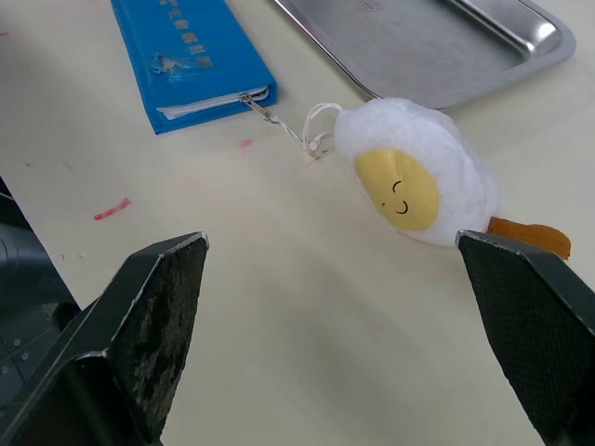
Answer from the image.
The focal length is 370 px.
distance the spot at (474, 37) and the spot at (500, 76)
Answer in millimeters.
73 millimeters

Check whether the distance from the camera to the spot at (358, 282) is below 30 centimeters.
yes

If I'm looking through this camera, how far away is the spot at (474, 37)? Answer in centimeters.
33 centimeters

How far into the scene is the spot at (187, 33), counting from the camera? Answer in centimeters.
26 centimeters

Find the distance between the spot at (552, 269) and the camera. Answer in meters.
0.07 meters

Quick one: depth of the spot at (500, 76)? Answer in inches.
11 inches

